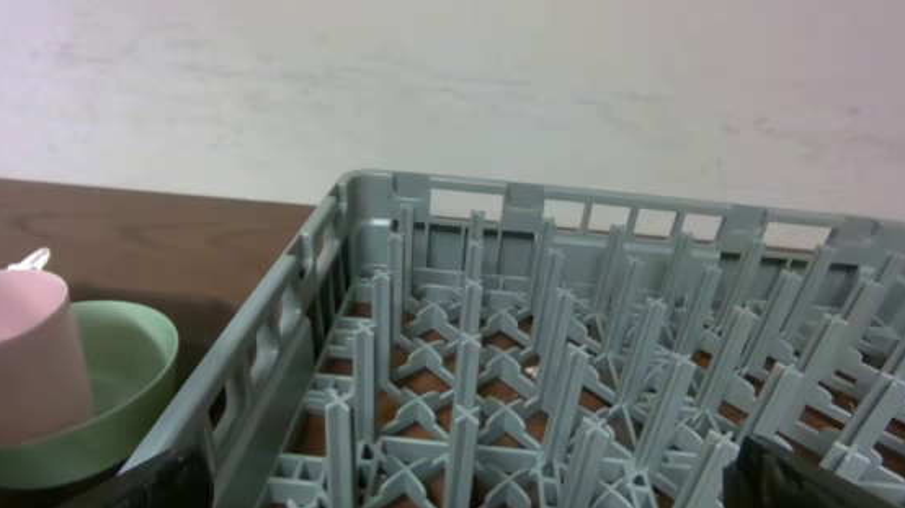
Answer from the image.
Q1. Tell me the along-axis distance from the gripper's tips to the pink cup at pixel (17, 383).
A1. 12.6 centimetres

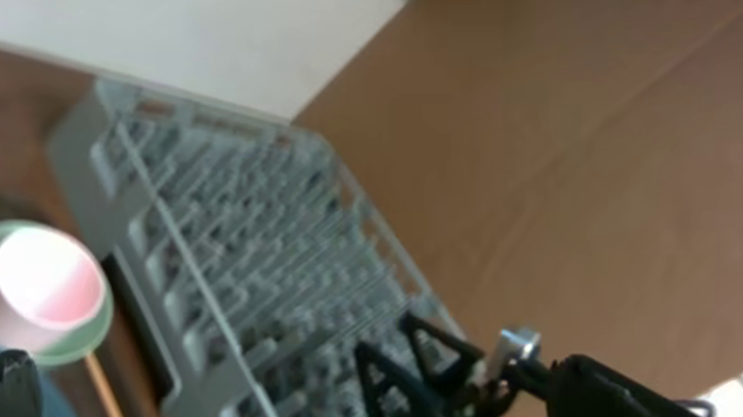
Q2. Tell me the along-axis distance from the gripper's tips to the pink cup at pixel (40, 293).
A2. 22.3 centimetres

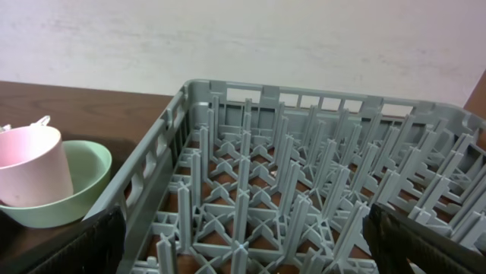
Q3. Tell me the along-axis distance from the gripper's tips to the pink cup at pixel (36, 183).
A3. 12.6 centimetres

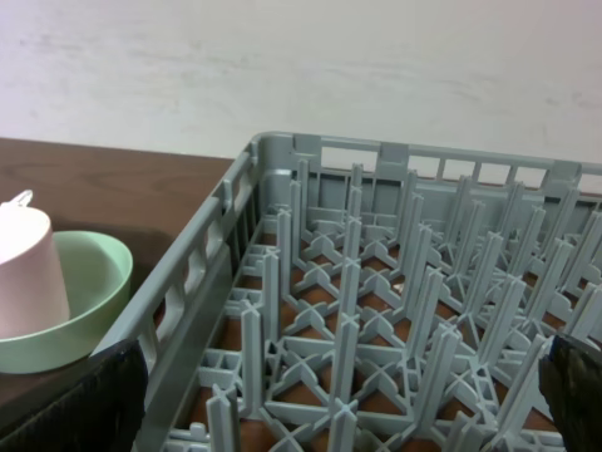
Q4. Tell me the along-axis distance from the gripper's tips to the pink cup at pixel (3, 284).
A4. 12.7 centimetres

